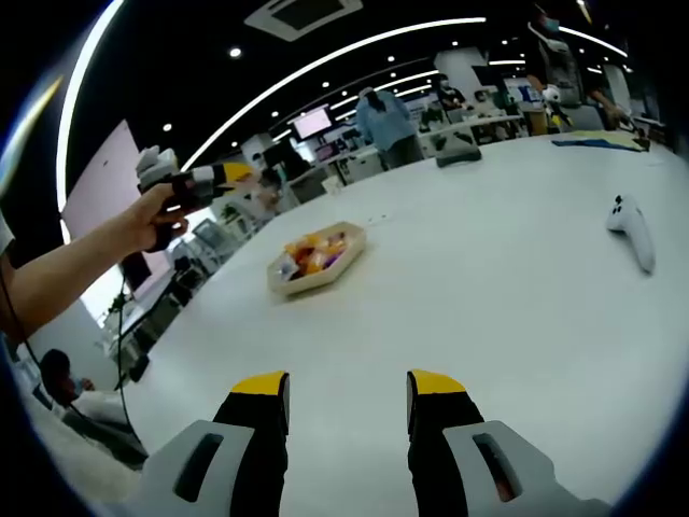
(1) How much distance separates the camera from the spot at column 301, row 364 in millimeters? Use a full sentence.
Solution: The spot at column 301, row 364 lies at roughly 237 millimetres from the camera.
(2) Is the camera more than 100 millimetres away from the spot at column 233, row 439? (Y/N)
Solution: N
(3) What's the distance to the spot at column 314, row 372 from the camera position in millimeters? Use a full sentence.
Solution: The spot at column 314, row 372 has a depth from the camera of 221 millimetres.
